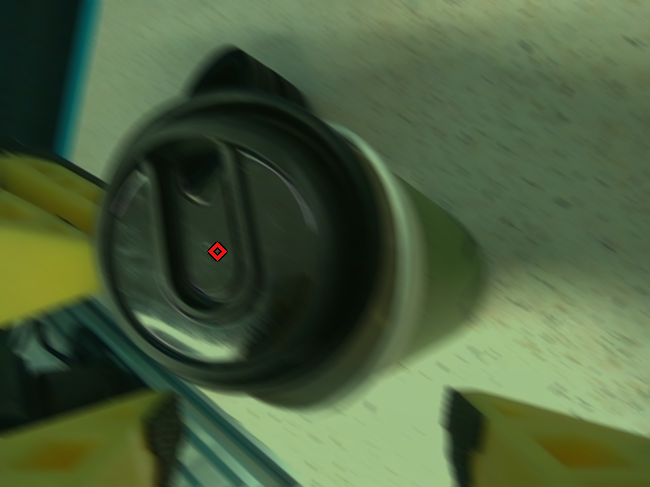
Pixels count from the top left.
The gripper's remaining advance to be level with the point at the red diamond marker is 0.037 m.
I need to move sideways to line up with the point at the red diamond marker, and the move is 0.026 m to the left.
